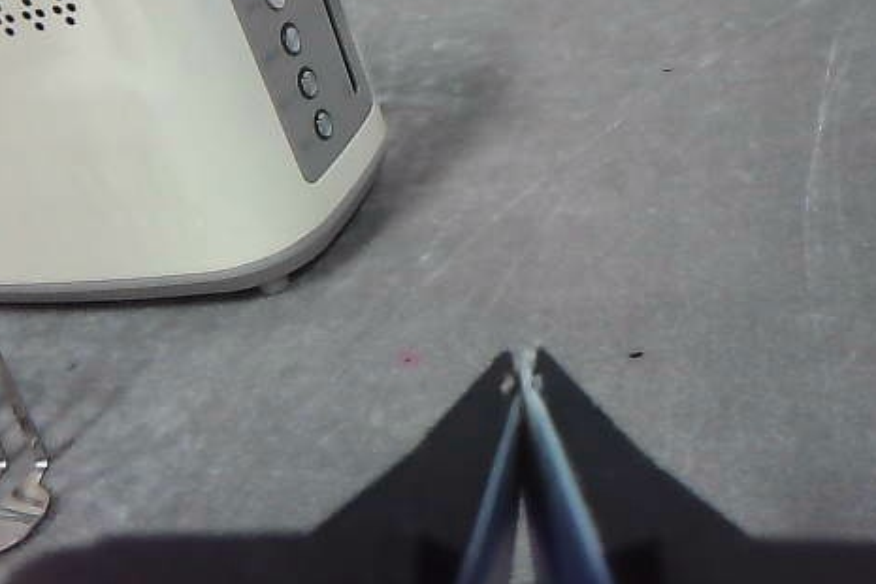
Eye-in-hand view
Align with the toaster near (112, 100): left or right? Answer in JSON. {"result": "left"}
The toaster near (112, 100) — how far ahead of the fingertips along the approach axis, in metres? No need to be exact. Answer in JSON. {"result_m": 0.22}
